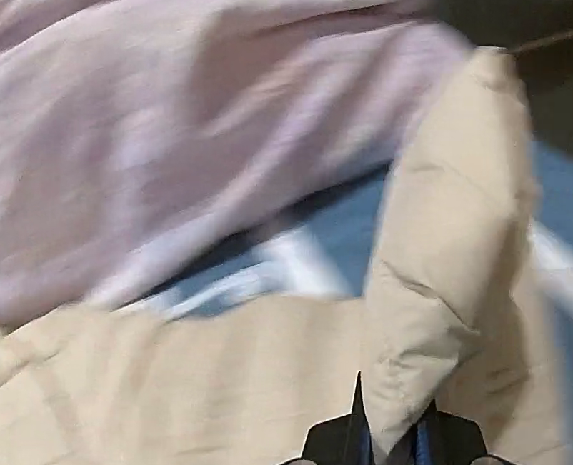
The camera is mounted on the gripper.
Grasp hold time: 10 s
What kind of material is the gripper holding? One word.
Fabric
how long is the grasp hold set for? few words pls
10 seconds
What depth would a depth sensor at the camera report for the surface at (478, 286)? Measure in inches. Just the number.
3.5
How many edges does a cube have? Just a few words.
12 edges
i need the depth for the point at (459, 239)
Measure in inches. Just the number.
3.7
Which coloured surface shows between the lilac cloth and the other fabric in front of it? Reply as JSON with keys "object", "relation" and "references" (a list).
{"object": "blue and white patterned surface", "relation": "between", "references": ["lilac cloth", "beige fabric"]}
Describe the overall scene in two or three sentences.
A dark gripper at the bottom edge is pinching a raised fold of beige fabric. Behind it is a crumpled pale lilac cloth, with a blue and white patterned surface showing between the two. The background is blurry, with a dark area at the top right.
